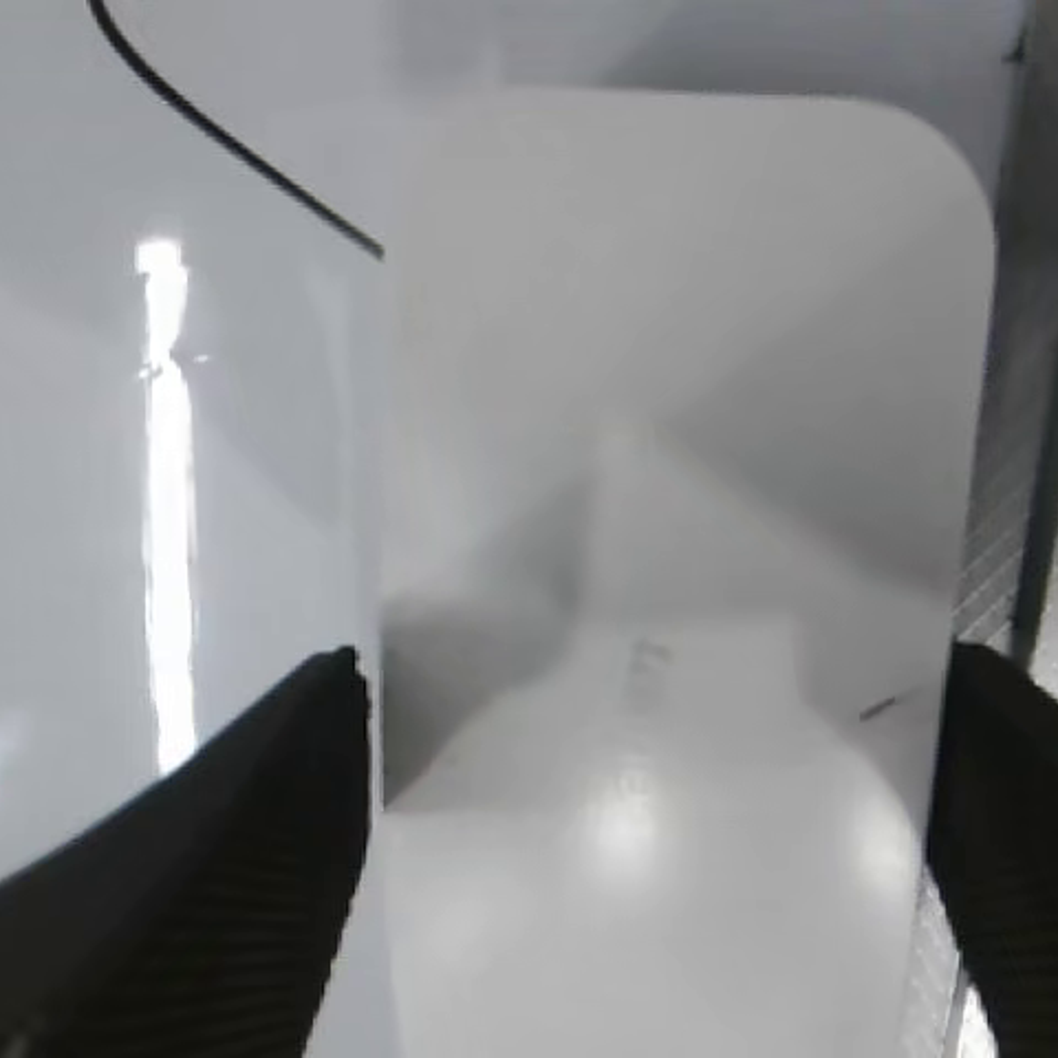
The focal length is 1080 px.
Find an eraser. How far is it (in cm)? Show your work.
Pixel: (682, 508)
Opposite edges: (384, 569), (952, 589)
Size in pixels = sqrt((952 - 384)^2 + (589 - 569)^2) = 568 px
Physical size ≈ 5.7 cm
Distance = focal length * physical size / size in pixels = 1080 * 5.7 / 568 = 10.8 cm
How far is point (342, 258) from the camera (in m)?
0.148
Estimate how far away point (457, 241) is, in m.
0.104
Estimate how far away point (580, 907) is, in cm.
12.0
